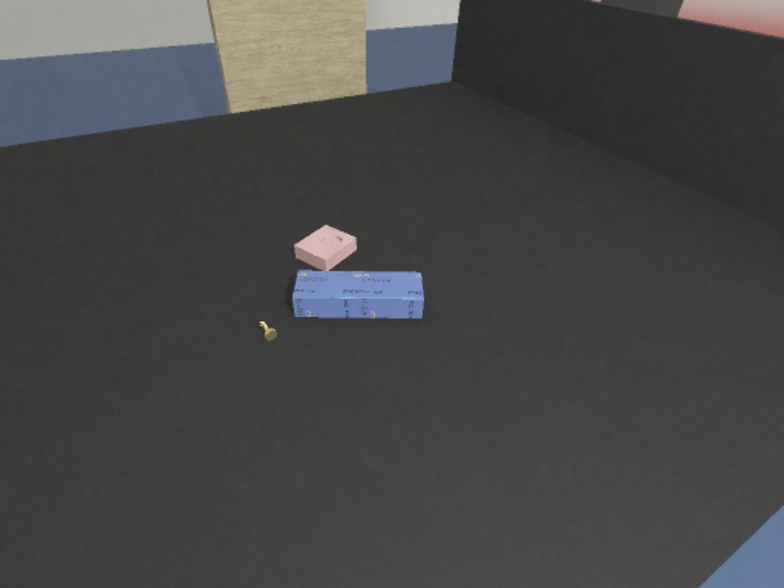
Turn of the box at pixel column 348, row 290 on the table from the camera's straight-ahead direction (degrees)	87
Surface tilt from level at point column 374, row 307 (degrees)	89
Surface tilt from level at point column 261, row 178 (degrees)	0
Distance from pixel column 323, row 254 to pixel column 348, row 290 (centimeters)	9.8
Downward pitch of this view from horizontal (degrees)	40
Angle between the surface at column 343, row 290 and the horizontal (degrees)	2
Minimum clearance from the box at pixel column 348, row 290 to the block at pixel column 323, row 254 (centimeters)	4.0
